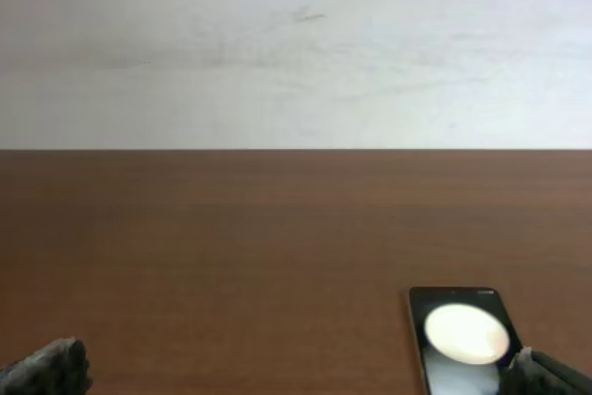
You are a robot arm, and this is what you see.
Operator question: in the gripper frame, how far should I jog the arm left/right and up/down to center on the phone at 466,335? 0.114 m to the right and 0.150 m down
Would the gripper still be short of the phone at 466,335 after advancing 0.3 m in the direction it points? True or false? false
